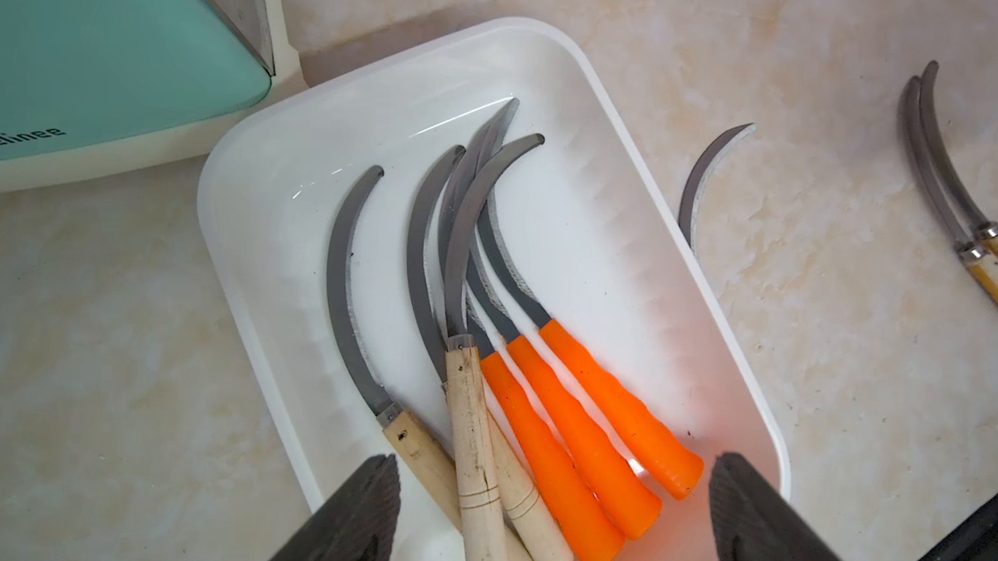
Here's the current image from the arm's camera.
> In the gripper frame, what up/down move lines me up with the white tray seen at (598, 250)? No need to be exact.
8 cm down.
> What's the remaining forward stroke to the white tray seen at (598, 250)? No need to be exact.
23 cm.
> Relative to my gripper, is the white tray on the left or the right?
Right.
